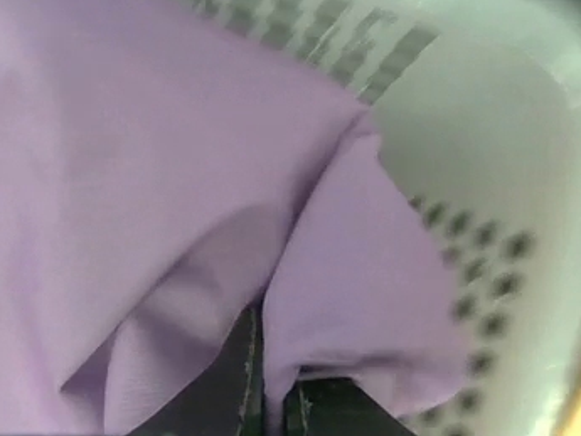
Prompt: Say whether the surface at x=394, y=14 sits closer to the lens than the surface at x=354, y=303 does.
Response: No

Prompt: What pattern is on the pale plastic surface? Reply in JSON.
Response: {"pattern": "rows of small holes"}

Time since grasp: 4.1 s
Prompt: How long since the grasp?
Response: 4.1 seconds

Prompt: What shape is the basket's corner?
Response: Rounded

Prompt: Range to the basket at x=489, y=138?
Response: That's 161 millimeters.

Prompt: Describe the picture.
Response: A dark gripper holds a folded light purple cloth over a pale plastic basket with holes in it.

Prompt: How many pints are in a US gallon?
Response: There are 8 pints in a US gallon.

